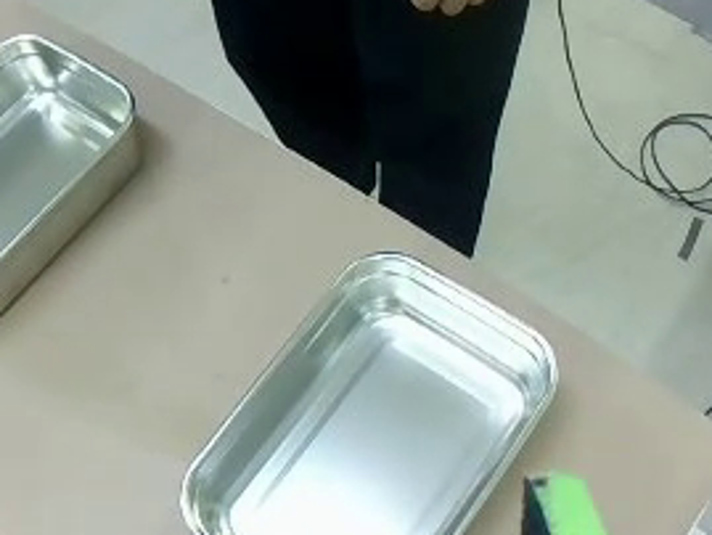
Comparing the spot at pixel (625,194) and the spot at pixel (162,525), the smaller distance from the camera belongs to the spot at pixel (162,525).
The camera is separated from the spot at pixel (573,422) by 0.519 metres.
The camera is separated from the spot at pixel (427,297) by 0.504 metres.
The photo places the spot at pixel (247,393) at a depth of 0.478 metres.
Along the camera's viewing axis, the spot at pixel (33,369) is 0.540 metres out.
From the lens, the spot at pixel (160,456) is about 0.512 metres away.
